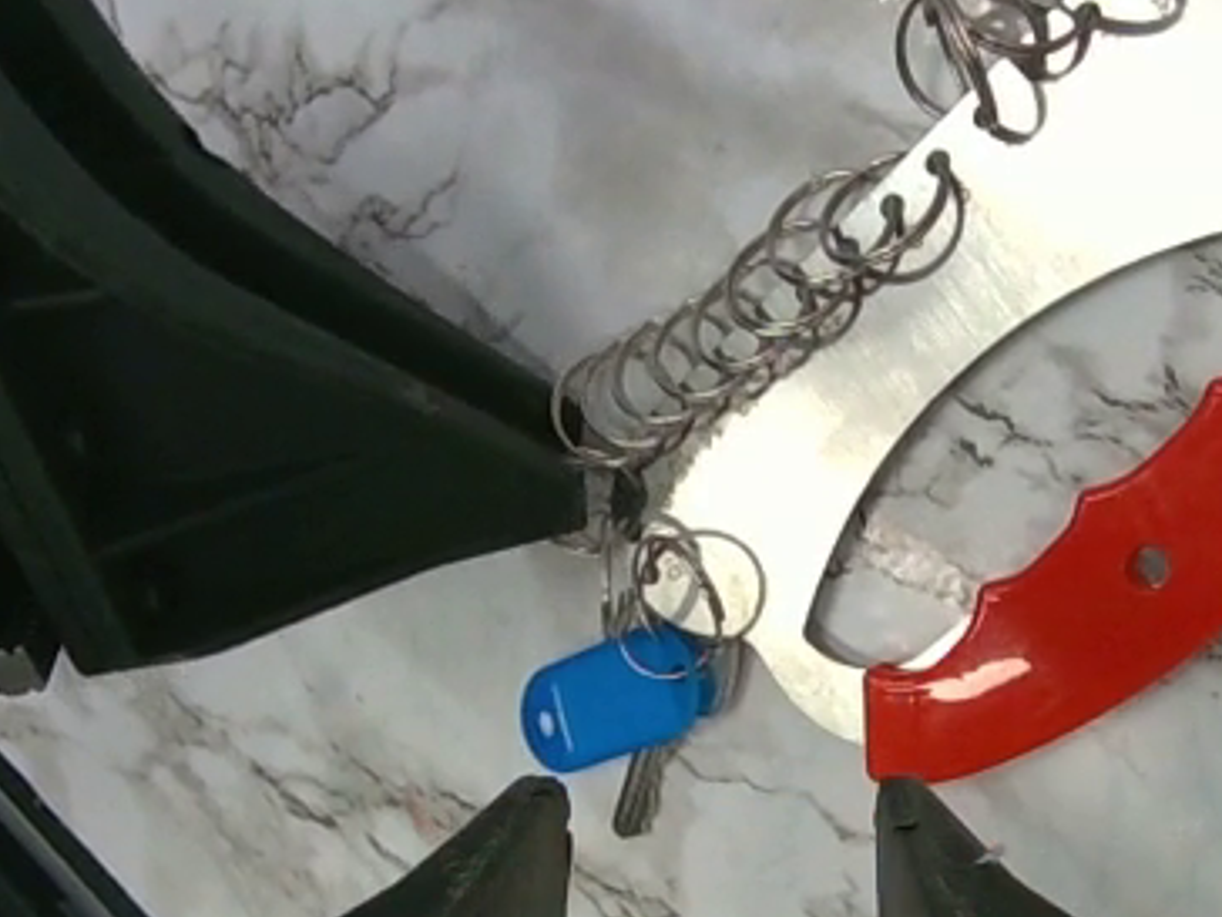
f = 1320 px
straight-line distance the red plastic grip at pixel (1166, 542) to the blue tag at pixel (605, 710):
4.4 inches
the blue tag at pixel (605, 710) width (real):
0.9 inches
